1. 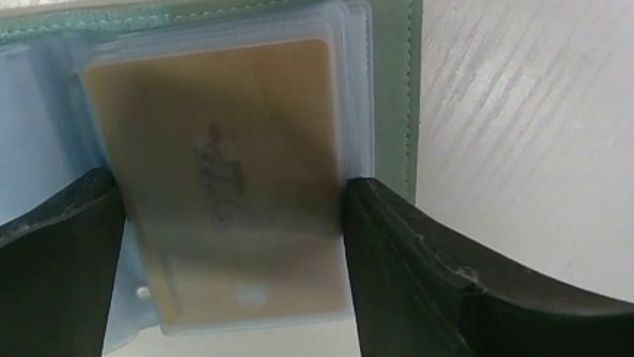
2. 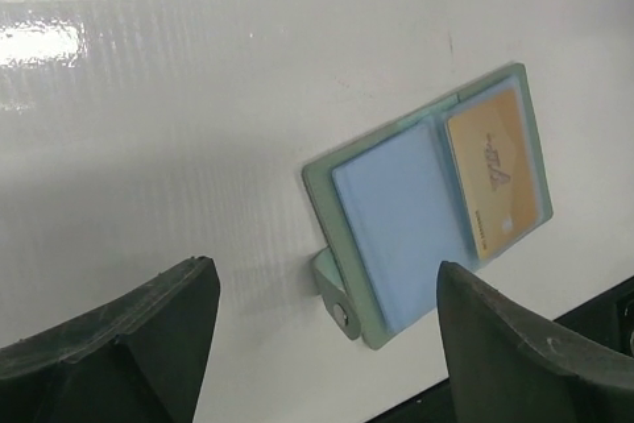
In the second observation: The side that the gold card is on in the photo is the right.
